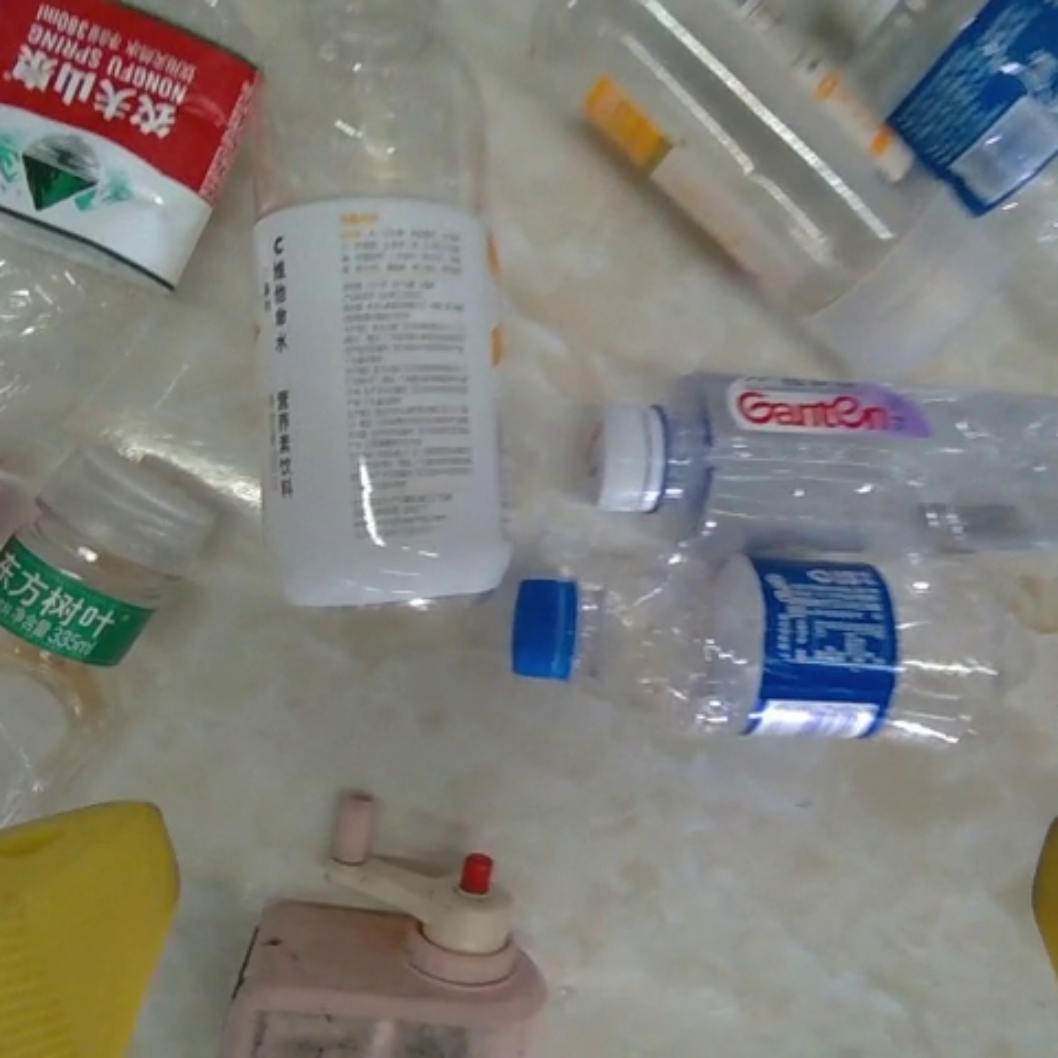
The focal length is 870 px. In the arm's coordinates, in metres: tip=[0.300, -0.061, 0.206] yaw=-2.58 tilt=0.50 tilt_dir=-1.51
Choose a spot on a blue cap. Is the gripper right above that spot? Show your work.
Blue cap: pixel (547, 605)
Where the gripper would land: (450, 627)
Error right in the image ≈ 0.026 m
Error up in the image ≈ 0.011 m
Image right, in the arm's axes = (cos(yaw), sin(yaw)) = (cos(-2.58), sin(-2.58)) = (-0.846, -0.533)
Image up, in the arm's axes = (-sin(yaw), cos(yaw)) = (0.533, -0.846)
Move = error right * image right + error up * image up = 0.026 * (-0.846, -0.533) + 0.011 * (0.533, -0.846) = (-0.016, -0.023) m
New position = tip + move = (0.300, -0.061) + (-0.016, -0.023) = (0.284, -0.084) m
Distance to move = sqrt((-0.016)^2 + (-0.023)^2) = 0.028 m
Lined up (within 0.02 m)? 0.028 >= 0.02, so no
